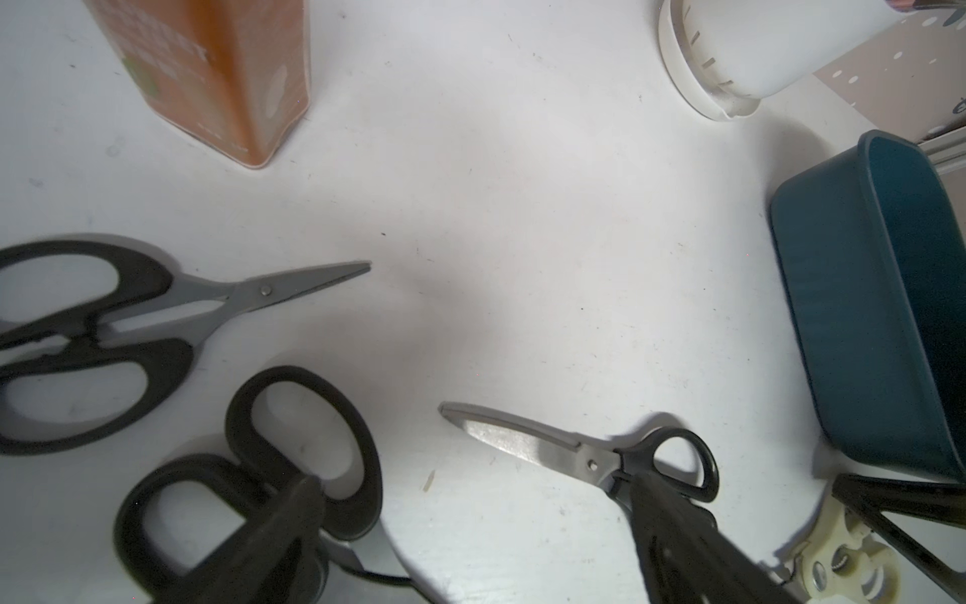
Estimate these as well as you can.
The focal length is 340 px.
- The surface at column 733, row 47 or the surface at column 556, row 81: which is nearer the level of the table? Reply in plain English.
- It's the surface at column 556, row 81.
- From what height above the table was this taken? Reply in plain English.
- The camera is at 15.0 cm.
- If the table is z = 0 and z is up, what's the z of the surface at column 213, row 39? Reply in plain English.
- It's 6.1 cm up.
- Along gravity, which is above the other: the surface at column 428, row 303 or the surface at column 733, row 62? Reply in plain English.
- It's the surface at column 733, row 62.
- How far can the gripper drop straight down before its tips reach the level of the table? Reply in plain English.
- The tips are 5.5 cm up.
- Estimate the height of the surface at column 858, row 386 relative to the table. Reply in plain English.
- Its height is 3.4 cm.
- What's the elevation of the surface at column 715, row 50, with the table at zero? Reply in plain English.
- It's 3.3 cm up.
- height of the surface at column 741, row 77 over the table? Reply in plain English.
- It's 3.6 cm up.
